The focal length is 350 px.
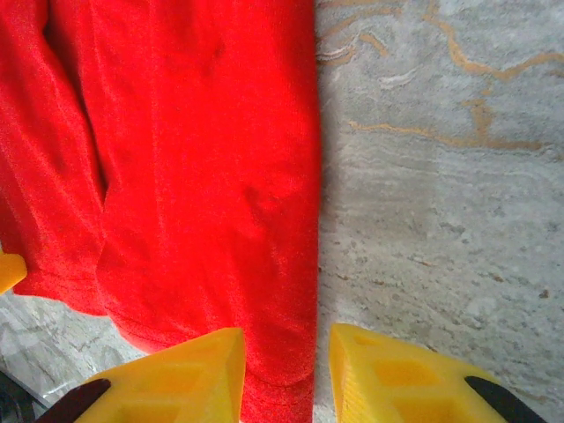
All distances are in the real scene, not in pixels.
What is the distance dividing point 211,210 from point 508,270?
0.09m

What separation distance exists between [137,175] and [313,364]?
0.10m

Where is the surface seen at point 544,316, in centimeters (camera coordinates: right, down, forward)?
(5.8, 2.3, 7.5)

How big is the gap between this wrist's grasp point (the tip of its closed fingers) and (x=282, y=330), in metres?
0.01

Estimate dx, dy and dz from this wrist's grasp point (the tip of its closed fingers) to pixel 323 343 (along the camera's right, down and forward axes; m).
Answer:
(0.012, 0.007, 0.018)

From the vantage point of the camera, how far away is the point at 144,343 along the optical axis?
0.15 meters

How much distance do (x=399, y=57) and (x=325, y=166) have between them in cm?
3.3

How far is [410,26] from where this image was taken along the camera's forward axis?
78mm

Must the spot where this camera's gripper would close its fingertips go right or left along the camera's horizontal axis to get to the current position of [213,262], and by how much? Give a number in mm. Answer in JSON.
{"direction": "left", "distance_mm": 26}

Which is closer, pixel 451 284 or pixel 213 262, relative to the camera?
pixel 451 284

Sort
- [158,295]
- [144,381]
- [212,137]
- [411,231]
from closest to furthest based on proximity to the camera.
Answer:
[144,381] < [411,231] < [212,137] < [158,295]

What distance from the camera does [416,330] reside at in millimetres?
93

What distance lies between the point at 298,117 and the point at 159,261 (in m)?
0.08

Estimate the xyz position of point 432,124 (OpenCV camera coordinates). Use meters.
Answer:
(0.035, -0.020, 0.080)

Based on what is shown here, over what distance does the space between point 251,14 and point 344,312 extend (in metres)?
0.09

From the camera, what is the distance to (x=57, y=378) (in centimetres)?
26.1

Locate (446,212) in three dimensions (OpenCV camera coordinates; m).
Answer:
(0.039, 0.000, 0.082)

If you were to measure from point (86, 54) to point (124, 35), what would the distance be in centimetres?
2.8

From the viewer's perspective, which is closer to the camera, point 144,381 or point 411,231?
point 144,381

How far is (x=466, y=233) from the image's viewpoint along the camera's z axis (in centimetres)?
8.1

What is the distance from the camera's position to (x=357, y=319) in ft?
0.34

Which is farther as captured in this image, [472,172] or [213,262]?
[213,262]

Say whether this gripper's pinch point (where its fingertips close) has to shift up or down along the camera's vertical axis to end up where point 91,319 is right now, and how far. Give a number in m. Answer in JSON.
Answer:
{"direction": "down", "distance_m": 0.029}

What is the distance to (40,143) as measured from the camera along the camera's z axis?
17.2cm

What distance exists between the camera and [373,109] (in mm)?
87

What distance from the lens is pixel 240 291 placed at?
0.371ft

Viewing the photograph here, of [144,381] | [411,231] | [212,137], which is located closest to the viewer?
[144,381]
